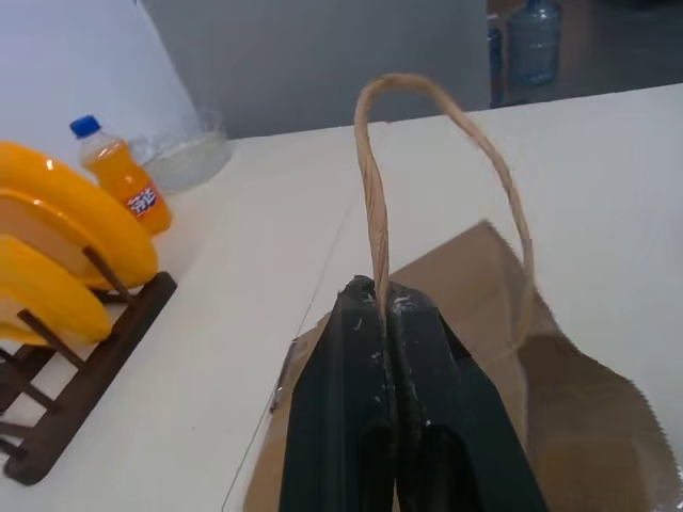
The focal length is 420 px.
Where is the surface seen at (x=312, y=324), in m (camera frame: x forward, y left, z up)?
(0.354, 0.024, -0.054)

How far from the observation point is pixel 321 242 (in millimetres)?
433

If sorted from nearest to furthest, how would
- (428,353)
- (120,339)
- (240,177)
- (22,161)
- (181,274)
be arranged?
(428,353) < (22,161) < (120,339) < (181,274) < (240,177)

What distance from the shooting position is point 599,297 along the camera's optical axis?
0.967 ft

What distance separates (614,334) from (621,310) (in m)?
0.023

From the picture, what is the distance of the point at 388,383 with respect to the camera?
6.5 cm

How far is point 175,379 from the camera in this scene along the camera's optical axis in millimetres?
349

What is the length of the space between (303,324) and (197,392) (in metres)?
0.099

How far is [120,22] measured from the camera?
62.6cm

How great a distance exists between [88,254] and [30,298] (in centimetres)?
7.1

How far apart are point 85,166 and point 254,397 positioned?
1.093 feet

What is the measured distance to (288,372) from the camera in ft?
1.054

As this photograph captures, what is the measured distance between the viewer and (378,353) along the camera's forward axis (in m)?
0.068

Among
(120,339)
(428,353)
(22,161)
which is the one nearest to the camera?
(428,353)

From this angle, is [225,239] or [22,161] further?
[225,239]

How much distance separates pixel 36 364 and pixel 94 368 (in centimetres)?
8.9

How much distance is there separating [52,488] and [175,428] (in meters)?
0.094

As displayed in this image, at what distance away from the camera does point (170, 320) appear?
403mm

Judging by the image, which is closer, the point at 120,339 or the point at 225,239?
the point at 120,339

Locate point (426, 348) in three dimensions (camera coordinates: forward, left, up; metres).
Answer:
(0.069, -0.014, -0.014)

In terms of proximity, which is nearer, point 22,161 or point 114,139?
point 22,161

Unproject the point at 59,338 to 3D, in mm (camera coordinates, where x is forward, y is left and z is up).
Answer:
(332, 223, -62)

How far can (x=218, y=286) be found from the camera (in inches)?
16.66
